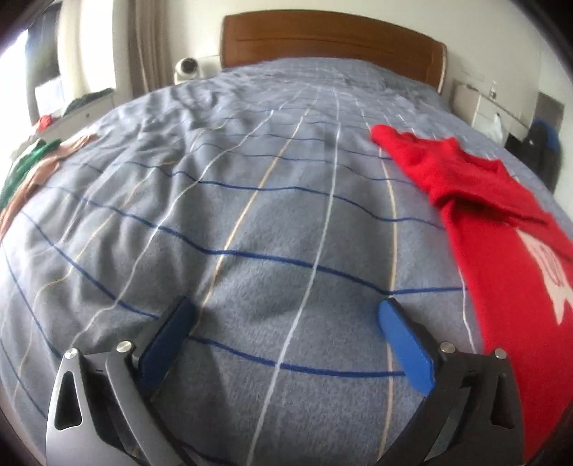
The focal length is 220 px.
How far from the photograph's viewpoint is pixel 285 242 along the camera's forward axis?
114 millimetres

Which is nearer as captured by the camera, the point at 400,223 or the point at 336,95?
the point at 400,223

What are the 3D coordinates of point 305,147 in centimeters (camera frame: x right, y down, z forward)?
(2.1, -9.1, 21.0)

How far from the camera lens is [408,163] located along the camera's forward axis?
0.182m

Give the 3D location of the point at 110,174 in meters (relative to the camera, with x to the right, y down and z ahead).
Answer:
(-0.180, -0.065, 0.169)

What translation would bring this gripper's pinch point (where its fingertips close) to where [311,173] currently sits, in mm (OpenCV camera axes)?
(21, -86, 37)

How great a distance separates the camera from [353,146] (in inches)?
9.02

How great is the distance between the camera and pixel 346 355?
0.248 ft

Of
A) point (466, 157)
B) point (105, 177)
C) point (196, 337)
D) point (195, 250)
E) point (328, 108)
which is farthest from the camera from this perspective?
point (328, 108)

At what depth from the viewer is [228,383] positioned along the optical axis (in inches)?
2.64

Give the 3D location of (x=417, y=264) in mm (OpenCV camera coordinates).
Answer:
(73, 14, 105)

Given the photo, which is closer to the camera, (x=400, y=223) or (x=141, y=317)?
(x=141, y=317)

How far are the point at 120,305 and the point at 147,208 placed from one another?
76 mm

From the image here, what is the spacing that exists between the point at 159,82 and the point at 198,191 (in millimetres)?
2328

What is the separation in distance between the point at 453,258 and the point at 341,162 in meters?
0.128

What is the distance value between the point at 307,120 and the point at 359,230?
0.220 metres

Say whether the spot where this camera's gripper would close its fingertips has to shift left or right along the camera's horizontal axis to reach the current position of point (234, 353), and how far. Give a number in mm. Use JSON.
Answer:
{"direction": "left", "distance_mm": 19}

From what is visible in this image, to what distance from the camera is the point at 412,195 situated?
157mm

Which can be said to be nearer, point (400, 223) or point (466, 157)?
point (400, 223)

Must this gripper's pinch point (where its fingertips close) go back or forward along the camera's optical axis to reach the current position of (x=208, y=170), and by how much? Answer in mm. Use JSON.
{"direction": "forward", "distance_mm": 37}

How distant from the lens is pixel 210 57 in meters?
1.413

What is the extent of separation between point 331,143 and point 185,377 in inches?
9.48

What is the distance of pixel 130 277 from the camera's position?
0.097m

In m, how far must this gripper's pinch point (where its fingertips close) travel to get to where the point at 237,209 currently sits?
0.060

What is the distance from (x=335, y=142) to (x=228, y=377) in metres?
0.237

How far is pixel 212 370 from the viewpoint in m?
0.070

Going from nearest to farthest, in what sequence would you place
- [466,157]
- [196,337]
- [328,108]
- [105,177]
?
[196,337] < [105,177] < [466,157] < [328,108]
